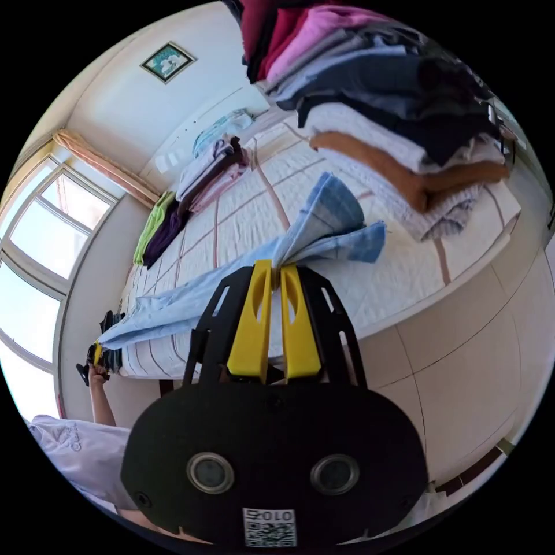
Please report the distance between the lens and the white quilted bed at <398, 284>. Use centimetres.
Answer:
Roughly 18.4 cm.
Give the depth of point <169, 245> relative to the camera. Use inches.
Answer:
Roughly 25.3 in from the viewpoint.
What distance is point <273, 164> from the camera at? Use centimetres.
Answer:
Point <273, 164> sits about 43.2 cm away.
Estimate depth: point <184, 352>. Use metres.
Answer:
It's 0.350 m away.
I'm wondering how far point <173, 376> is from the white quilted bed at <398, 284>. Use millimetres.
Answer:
Close to 662 mm.
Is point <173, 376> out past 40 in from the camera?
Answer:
no
